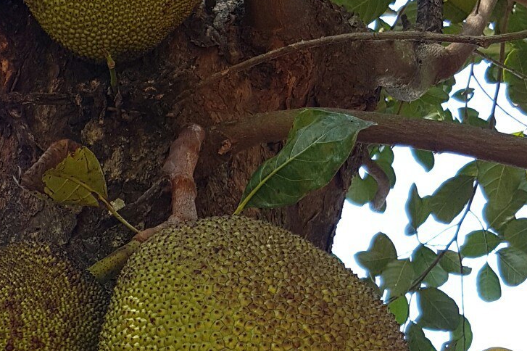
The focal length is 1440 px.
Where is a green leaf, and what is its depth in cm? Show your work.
Location: (304, 158)
Edges: (237, 212), (352, 114)
Size in pixels = sqrt((352 - 237)^2 + (212 - 114)^2) = 151 px
Physical size ≈ 12.0 cm
Distance = focal length * physical size / size in pixels = 1440 * 12.0 / 151 = 114.4 cm
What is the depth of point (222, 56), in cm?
136.6
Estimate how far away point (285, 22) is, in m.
1.334
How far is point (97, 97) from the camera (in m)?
1.333
